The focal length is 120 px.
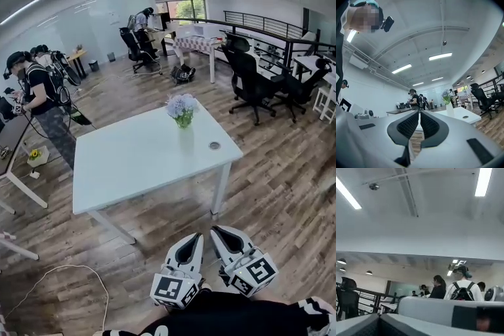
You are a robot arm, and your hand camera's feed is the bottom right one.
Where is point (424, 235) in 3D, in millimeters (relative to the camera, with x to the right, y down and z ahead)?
(131, -486, 3518)

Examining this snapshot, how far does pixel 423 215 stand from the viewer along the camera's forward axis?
3.713m

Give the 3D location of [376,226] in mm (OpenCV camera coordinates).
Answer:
(-1481, -936, 3851)

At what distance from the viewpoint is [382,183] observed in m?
2.759

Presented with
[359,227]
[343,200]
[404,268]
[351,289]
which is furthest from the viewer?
[404,268]

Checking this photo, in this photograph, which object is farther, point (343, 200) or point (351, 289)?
point (343, 200)

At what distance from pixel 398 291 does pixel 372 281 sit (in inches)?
53.37

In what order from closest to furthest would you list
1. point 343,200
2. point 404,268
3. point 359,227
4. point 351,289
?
1. point 351,289
2. point 343,200
3. point 359,227
4. point 404,268

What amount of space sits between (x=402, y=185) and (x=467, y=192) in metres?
1.592

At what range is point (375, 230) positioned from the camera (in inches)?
149.46

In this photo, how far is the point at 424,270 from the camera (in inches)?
226.55

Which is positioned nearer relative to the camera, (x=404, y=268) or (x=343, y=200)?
(x=343, y=200)

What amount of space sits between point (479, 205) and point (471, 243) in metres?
0.998

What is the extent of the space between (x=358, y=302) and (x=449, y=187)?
3.097 meters

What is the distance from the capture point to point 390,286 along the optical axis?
214.01 inches

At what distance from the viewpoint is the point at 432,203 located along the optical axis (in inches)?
129.22

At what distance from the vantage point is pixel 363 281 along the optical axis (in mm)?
5117

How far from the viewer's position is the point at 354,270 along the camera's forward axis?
17.370 ft

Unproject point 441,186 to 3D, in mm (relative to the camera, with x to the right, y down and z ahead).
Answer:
(578, -1558, 2762)

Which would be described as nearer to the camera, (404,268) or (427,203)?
(427,203)

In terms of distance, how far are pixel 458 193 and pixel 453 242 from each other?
1.257m

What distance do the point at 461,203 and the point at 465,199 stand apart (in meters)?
0.164

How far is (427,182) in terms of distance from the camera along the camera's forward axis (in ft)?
8.751
